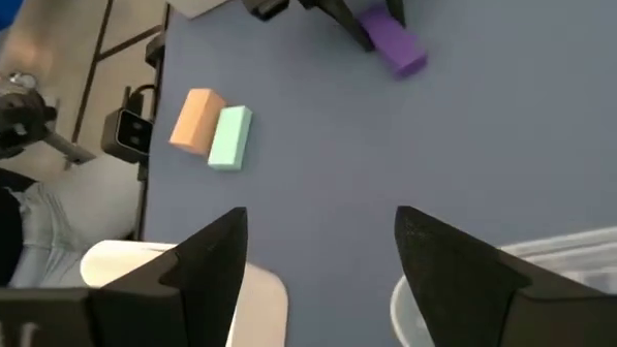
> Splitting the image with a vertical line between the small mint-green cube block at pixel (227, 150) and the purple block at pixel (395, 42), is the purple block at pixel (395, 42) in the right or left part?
right
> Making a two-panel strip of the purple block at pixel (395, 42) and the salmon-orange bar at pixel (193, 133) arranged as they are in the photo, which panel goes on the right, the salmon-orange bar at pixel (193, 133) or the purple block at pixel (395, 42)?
the purple block
